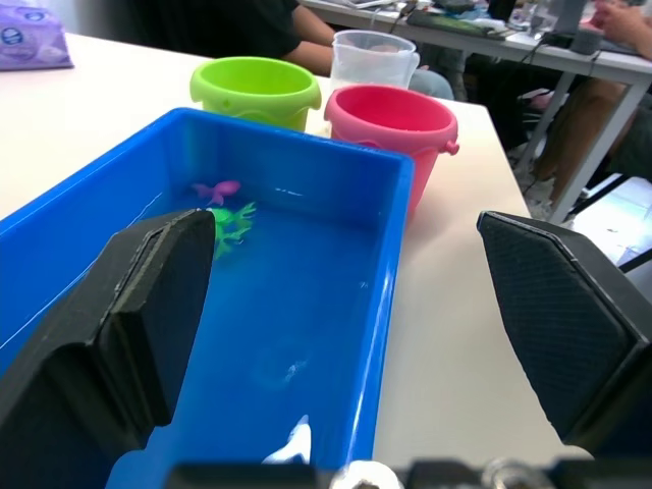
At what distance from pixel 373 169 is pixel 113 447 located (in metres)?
0.268

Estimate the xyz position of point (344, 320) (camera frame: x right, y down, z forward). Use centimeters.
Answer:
(1.4, 4.8, 25.6)

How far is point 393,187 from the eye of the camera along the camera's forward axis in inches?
11.29

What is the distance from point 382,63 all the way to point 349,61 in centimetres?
3.8

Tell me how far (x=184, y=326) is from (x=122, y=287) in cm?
1.8

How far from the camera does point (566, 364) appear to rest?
6.8 cm

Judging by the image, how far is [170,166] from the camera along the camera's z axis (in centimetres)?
31.4

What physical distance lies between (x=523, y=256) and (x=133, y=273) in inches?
2.85

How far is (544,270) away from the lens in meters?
0.073

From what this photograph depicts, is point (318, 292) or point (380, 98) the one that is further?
point (380, 98)

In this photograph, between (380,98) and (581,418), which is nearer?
(581,418)

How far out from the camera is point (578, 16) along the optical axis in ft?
3.289

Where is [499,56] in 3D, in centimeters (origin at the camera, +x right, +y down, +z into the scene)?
(47.6, -50.7, 106.7)

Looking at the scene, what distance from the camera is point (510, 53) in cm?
105.4

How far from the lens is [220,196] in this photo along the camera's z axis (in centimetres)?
33.3

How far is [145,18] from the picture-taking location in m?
0.937

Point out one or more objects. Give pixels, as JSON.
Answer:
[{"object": "clear cup", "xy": [371, 57]}]

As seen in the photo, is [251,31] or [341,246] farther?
[251,31]
